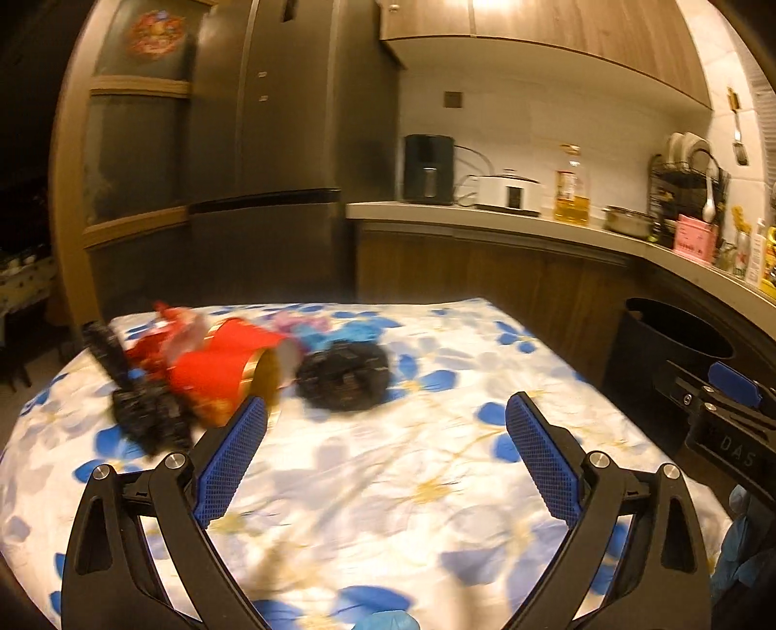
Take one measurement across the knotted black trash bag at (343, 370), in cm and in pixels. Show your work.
Physical size ~ 6.1 cm
Opposite edges: (343, 341), (343, 411)
Size in the image = 411 - 341 = 70 px
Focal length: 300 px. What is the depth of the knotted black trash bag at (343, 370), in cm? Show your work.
Distance from the camera = focal length * physical size / size in the image = 300 * 6.1 / 70 = 26.1 cm
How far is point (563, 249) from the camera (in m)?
0.784
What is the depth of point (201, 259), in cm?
107.2
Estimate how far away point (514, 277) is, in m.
0.866
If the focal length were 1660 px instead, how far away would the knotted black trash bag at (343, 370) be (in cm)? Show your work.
Distance from the camera = focal length * physical size / size in the image = 1660 * 6.1 / 70 = 144.7 cm
